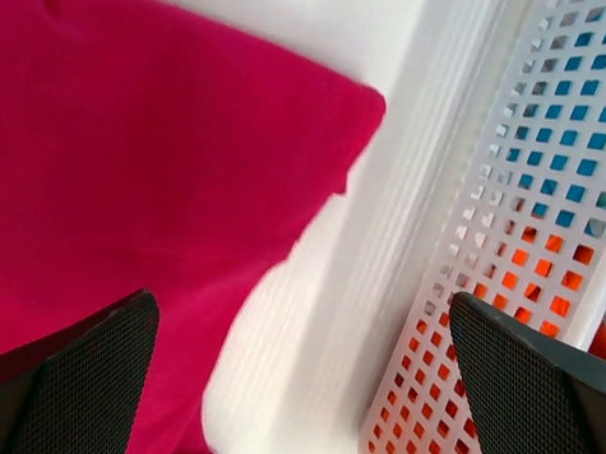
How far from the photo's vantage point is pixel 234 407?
0.235m

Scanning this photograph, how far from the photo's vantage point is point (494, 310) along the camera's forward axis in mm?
123

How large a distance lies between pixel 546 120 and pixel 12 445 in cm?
21.9

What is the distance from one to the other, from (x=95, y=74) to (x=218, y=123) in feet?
0.145

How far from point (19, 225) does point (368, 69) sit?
0.148 metres

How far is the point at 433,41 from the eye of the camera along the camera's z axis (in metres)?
0.230

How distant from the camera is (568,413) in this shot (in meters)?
0.080

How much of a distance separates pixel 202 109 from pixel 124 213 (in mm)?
46

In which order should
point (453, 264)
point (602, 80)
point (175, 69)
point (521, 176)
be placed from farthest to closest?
1. point (453, 264)
2. point (521, 176)
3. point (602, 80)
4. point (175, 69)

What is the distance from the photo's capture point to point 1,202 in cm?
15.7

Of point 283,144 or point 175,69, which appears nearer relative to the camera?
point 175,69

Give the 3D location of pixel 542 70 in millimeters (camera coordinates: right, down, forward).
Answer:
(109, -71, 227)

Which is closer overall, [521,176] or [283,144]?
[283,144]

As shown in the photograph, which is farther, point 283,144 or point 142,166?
point 283,144

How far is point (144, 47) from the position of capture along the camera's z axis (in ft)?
0.543

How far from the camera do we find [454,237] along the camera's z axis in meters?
0.251

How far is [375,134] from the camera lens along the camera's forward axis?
22.9 cm

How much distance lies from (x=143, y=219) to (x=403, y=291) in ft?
0.492

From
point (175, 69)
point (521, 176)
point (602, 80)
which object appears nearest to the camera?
point (175, 69)

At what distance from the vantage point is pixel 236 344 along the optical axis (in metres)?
0.225

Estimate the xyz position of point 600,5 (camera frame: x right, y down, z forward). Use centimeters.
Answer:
(12.4, -9.2, 20.7)

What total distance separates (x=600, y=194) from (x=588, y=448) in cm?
13.2

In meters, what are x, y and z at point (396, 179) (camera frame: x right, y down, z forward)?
(0.046, -0.023, 0.245)
